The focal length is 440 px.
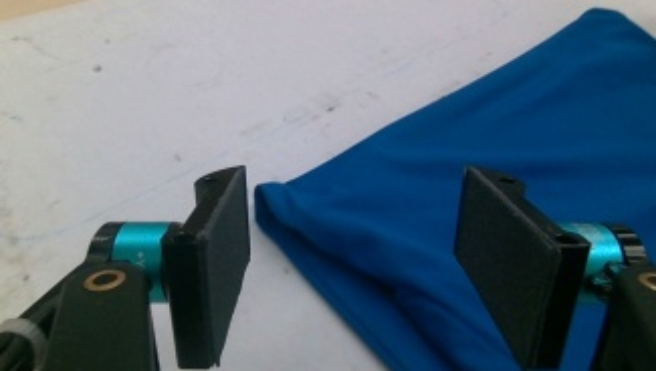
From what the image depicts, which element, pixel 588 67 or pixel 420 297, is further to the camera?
pixel 588 67

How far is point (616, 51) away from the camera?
0.332 metres

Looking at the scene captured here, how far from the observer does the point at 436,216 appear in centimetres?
21.5

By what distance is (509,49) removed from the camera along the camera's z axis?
34.1 cm

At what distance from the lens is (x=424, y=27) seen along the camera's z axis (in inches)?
13.90

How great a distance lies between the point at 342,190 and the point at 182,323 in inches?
5.80

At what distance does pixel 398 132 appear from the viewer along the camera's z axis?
10.01 inches

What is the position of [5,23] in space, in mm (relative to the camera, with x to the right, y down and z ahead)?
(-227, -114, 301)

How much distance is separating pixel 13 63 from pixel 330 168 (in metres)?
0.214

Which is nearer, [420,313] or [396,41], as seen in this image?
[420,313]

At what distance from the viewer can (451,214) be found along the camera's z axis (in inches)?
8.54

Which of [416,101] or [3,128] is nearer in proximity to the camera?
[3,128]

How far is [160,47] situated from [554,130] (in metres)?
0.260

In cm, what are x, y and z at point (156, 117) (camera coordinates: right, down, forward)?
(-9.8, -3.9, 24.8)

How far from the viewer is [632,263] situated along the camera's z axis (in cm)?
7.9

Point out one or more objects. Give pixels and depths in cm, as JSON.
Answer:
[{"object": "blue cloth", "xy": [531, 156], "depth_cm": 25.3}]

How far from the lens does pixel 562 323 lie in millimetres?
76

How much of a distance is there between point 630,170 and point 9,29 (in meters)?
0.409
